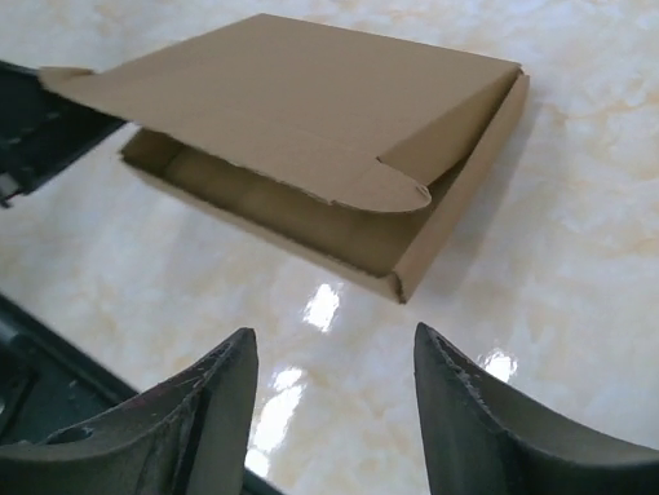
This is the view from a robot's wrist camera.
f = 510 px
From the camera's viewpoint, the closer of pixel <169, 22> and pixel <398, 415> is pixel <398, 415>.
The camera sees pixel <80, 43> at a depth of 19.3 inches.
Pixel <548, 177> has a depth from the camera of 10.5 inches.
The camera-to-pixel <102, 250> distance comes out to 15.6 inches.
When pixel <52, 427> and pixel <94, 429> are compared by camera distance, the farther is pixel <52, 427>.
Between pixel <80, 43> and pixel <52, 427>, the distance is 13.7 inches.
